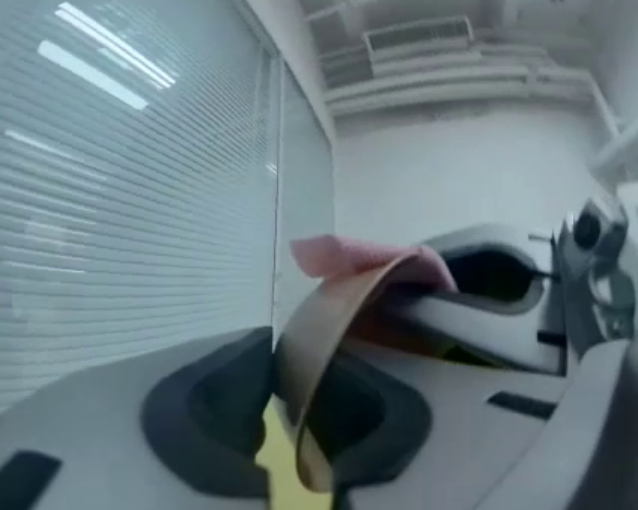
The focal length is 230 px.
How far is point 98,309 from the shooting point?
10.93 inches

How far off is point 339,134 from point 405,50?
3.110 feet

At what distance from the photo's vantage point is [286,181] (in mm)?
983

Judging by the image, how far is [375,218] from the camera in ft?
5.98

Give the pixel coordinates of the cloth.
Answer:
(351, 259)

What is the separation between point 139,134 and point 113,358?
0.44 metres

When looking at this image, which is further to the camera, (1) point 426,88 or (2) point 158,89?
(1) point 426,88

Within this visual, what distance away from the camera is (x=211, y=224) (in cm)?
55.2

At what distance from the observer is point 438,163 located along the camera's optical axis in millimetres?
1793

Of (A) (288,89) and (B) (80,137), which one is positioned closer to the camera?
(B) (80,137)

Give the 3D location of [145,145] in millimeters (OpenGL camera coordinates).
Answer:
(-347, 216, -339)

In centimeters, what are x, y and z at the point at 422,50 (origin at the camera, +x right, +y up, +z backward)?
(88.3, 152.7, -130.7)

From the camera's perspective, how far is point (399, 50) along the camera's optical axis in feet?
4.31

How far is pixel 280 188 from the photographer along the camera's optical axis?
3.003 feet

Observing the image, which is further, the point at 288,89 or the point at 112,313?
the point at 288,89

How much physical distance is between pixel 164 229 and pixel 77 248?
186 mm

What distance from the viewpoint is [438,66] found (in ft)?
4.63

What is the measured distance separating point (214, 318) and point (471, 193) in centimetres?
202.2
